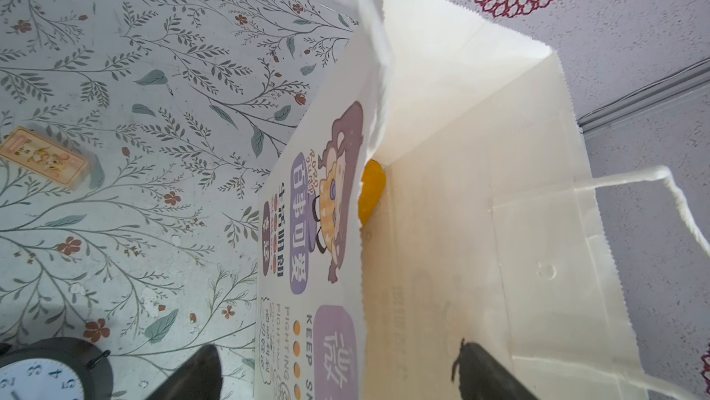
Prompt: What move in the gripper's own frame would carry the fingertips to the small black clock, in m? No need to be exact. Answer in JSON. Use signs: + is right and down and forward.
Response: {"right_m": -0.23, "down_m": 0.13, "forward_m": 0.07}

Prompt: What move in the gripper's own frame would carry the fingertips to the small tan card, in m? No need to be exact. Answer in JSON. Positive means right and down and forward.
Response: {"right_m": -0.28, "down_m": -0.01, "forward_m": 0.19}

